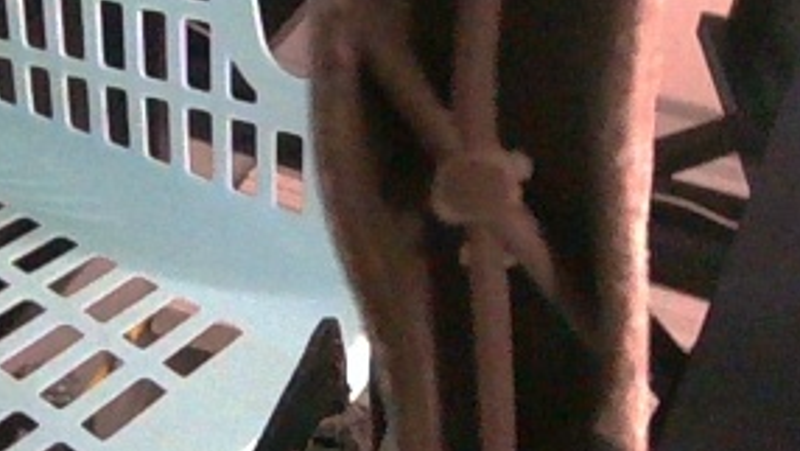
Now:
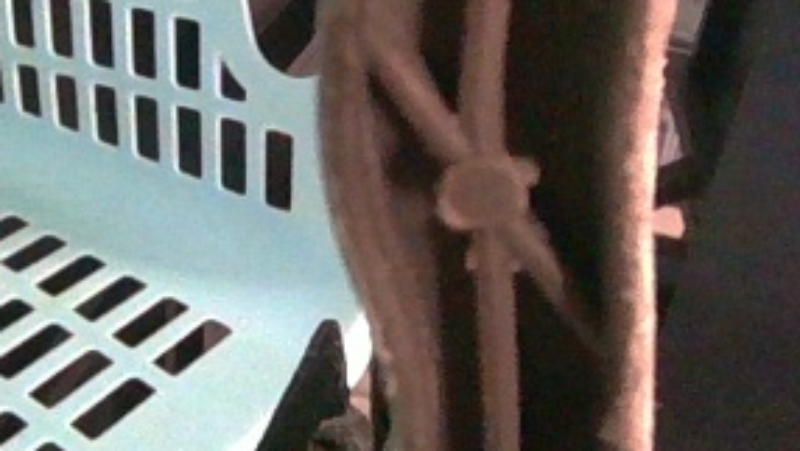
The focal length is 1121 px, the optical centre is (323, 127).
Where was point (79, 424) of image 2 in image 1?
[90, 424]
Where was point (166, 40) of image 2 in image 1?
[177, 42]
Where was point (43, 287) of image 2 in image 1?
[54, 288]
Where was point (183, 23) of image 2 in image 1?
[194, 25]
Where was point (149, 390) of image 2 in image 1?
[160, 390]
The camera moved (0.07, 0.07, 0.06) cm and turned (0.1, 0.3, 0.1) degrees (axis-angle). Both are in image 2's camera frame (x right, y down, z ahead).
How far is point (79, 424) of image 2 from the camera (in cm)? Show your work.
In image 1: (90, 424)
Lens distortion: small
With the camera's turn undone = (90, 424) rotated by (-0.1, -0.3, -0.1) degrees = (84, 427)
Shift in x = 84 − 79 = 5 px, too small to triangulate
Depth by eye ≈ 26.6 cm
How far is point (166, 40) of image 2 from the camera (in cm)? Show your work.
In image 1: (177, 42)
Lens distortion: small
With the camera's turn undone = (177, 42) rotated by (-0.1, -0.3, -0.1) degrees = (171, 44)
Shift in x = 171 − 166 = 5 px, too small to triangulate
Depth by eye ≈ 31.3 cm
